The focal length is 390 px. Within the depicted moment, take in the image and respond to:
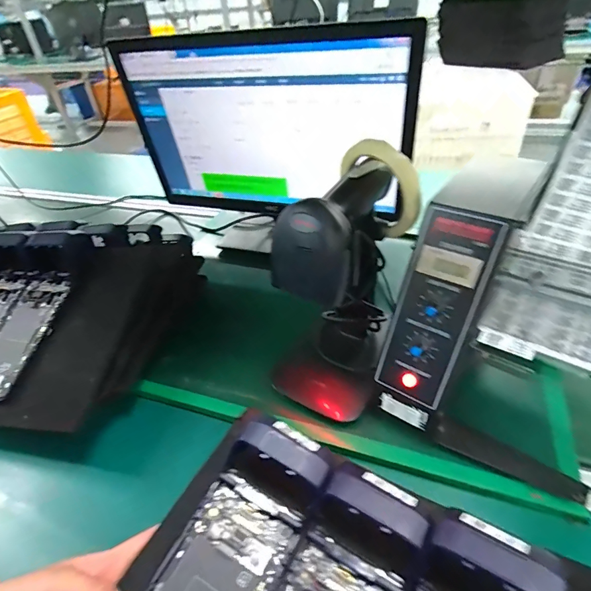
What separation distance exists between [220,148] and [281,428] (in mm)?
459

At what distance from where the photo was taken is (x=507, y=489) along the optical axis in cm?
36.6

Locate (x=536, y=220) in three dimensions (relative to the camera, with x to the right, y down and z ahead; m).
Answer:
(0.225, -0.070, 0.375)

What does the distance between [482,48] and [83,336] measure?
1.678 meters

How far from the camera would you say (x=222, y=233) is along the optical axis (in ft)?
2.454

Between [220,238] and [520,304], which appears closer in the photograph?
[520,304]

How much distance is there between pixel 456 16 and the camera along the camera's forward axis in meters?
1.477

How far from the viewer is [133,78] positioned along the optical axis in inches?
22.07

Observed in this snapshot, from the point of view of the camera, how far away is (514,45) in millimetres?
1394

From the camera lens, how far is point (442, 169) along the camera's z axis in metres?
1.241

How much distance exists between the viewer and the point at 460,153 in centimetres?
121.5

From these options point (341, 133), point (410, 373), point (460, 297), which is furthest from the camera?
point (341, 133)

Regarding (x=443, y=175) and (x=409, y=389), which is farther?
(x=443, y=175)

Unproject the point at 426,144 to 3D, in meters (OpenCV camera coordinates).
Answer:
(0.394, -0.454, 1.202)

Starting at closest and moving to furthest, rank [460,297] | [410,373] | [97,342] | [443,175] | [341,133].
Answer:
1. [460,297]
2. [410,373]
3. [97,342]
4. [341,133]
5. [443,175]

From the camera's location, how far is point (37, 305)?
470 mm

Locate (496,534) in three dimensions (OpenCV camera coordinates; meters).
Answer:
(0.139, 0.165, 0.271)

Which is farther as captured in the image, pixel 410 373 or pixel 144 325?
pixel 144 325

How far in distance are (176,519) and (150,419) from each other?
0.540 ft

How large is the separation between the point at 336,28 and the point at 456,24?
1.332m

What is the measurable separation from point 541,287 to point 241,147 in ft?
1.494

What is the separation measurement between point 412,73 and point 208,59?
26.0 cm

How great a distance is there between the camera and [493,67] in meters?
1.477
